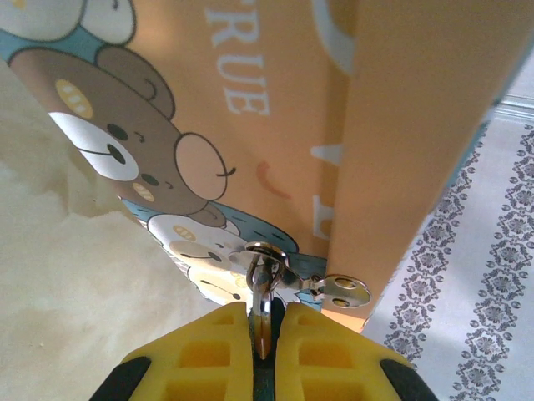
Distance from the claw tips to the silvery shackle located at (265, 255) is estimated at 2.7 centimeters.
